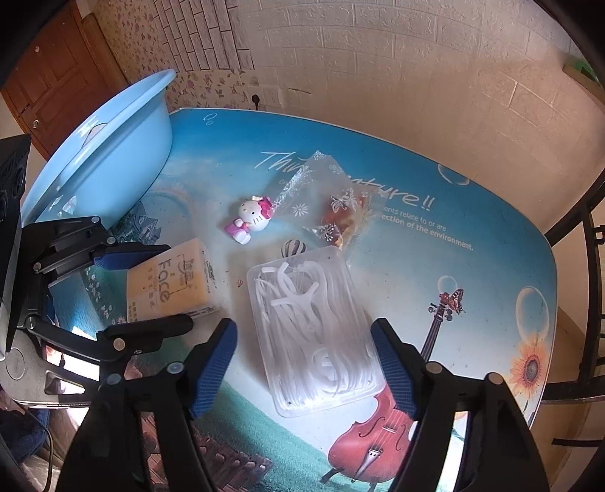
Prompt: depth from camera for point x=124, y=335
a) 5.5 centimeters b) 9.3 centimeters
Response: b

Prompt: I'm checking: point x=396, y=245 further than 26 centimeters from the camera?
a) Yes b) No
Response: b

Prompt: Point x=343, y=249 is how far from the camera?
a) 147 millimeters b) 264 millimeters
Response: a

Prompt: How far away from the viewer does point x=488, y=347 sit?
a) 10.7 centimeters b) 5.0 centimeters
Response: a

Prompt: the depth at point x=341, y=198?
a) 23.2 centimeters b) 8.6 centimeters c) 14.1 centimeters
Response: c

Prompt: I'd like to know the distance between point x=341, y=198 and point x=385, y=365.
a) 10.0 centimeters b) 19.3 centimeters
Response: a

